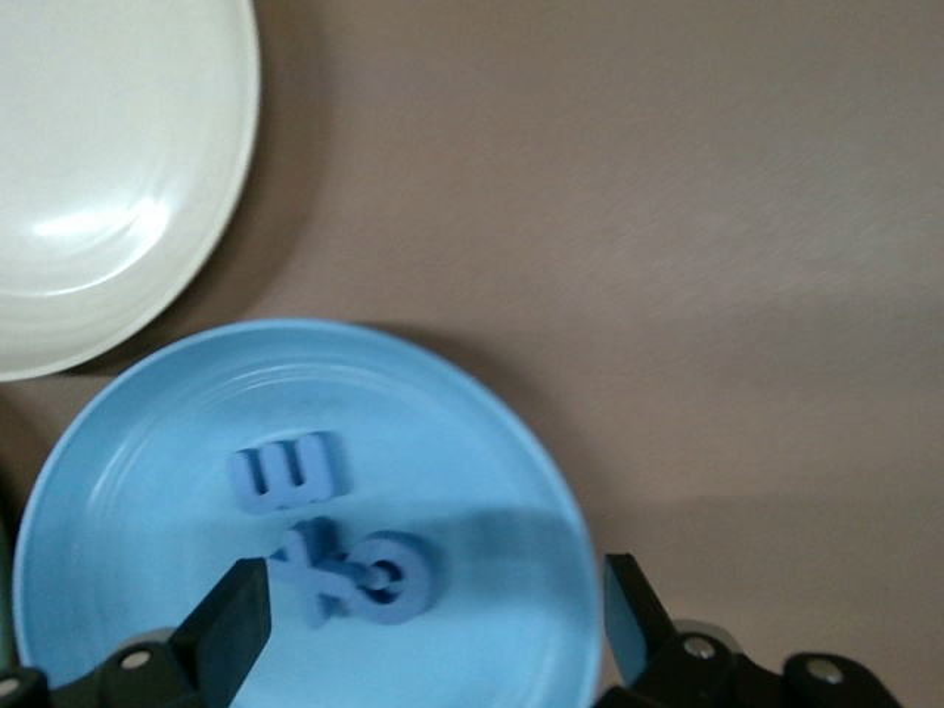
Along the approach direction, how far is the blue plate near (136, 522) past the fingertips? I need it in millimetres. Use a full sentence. The along-axis distance from the fingertips to the blue plate near (136, 522) works out to 39mm.
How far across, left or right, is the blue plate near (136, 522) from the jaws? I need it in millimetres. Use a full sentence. Relative to the jaws, the side-to-side position of the blue plate near (136, 522) is 110mm to the left.
